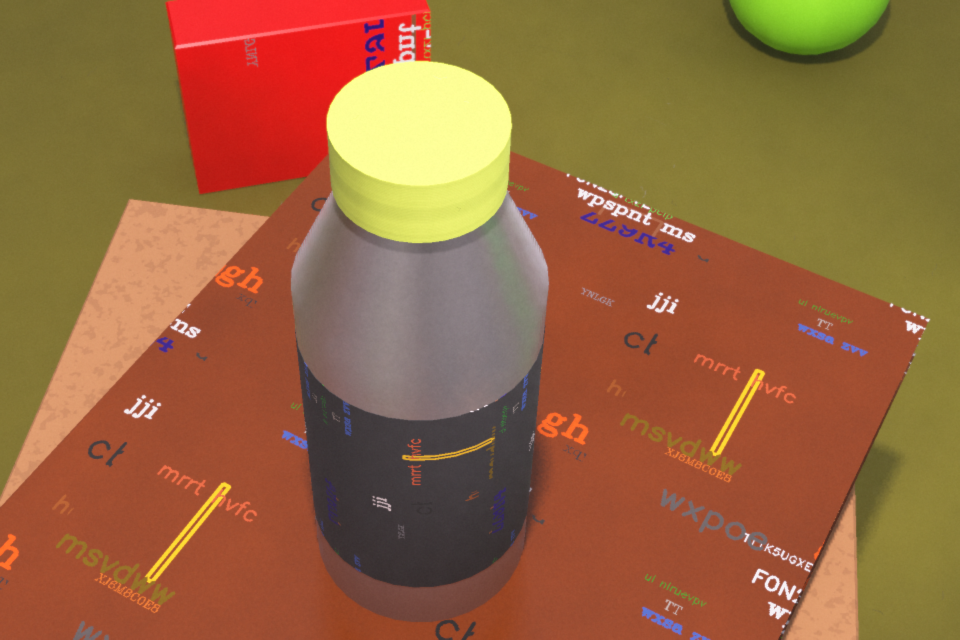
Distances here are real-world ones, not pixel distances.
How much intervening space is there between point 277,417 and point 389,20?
0.207 meters

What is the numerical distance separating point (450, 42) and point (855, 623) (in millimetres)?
349

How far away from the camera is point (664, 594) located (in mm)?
322

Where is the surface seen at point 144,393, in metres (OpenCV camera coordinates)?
(-0.081, 0.018, 0.354)

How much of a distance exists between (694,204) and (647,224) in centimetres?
16.4

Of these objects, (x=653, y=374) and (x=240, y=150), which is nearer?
(x=653, y=374)

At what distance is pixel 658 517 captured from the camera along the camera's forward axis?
335 mm

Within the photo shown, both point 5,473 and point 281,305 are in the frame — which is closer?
point 281,305

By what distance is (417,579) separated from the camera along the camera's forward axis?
0.302 meters

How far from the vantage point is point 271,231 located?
39.0cm

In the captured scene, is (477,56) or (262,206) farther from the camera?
(477,56)

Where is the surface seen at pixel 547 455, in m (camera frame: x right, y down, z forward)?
(0.016, 0.032, 0.345)

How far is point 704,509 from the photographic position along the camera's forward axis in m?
0.337

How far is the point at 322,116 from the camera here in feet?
1.761

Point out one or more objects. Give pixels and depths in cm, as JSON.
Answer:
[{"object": "bottle", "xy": [420, 345], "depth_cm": 24.8}]

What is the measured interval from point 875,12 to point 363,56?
0.212 metres

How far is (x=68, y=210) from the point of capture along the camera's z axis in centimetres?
54.3

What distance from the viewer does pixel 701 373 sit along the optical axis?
36.3 cm
